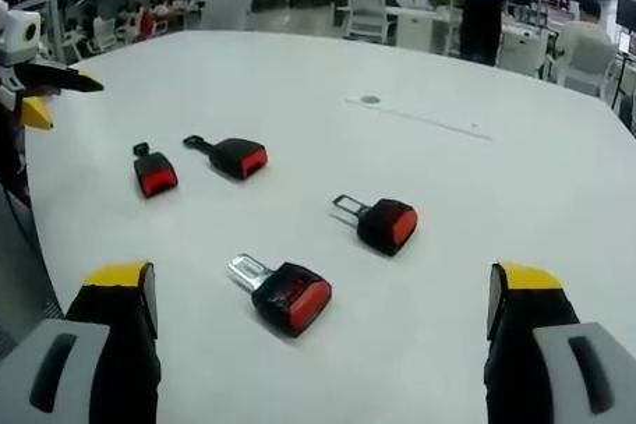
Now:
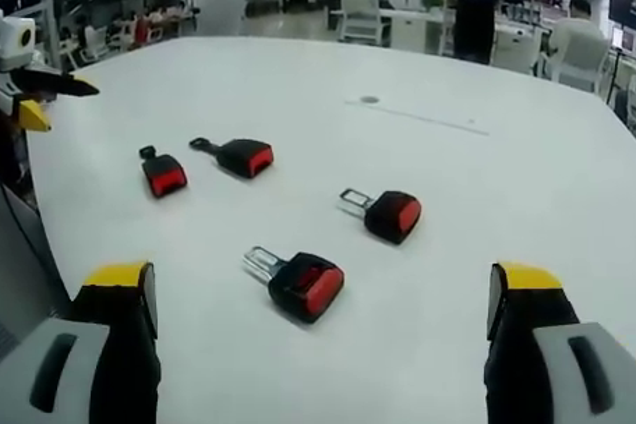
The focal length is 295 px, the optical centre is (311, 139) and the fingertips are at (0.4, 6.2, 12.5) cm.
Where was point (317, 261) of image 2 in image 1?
[303, 273]
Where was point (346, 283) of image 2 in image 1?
[334, 297]
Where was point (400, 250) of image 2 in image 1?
[394, 261]
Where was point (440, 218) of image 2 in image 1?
[437, 225]
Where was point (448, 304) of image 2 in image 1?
[441, 318]
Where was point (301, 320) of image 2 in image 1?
[285, 333]
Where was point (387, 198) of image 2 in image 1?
[382, 207]
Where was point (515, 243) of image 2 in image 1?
[513, 247]
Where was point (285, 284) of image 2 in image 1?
[270, 295]
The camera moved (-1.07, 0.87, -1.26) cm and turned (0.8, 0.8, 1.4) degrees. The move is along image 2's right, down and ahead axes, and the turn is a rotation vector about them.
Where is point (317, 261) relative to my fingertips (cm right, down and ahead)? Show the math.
In image 1: (303, 273)
Lens distortion: too large to triangulate
Estimated depth ~ 23.0 cm
Right of the camera ~ 0.4 cm
Down from the camera ~ 10.1 cm
From the fingertips = (right, down, depth) - fingertips = (0.4, 10.1, 23.0) - (0.4, 6.2, 12.5) = (0.0, 3.9, 10.5) cm
Between the fingers? no
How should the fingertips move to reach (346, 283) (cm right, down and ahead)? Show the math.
In image 1: (334, 297)
Lens distortion: too large to triangulate
Estimated depth ~ 23.7 cm
Right of the camera ~ 3.1 cm
Down from the camera ~ 12.8 cm
From the fingertips = (right, down, depth) - fingertips = (3.1, 12.8, 23.7) - (0.4, 6.2, 12.5) = (2.7, 6.6, 11.2) cm
Between the fingers? no
